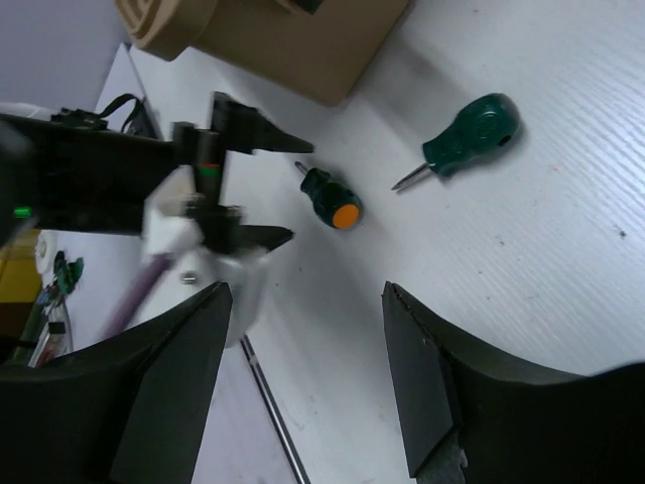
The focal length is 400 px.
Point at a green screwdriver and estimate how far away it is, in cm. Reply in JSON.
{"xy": [482, 128], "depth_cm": 23.3}
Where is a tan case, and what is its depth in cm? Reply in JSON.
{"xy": [316, 54], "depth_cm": 28.7}
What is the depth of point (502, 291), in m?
0.244
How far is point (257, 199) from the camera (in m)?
0.418
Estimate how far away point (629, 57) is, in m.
0.212
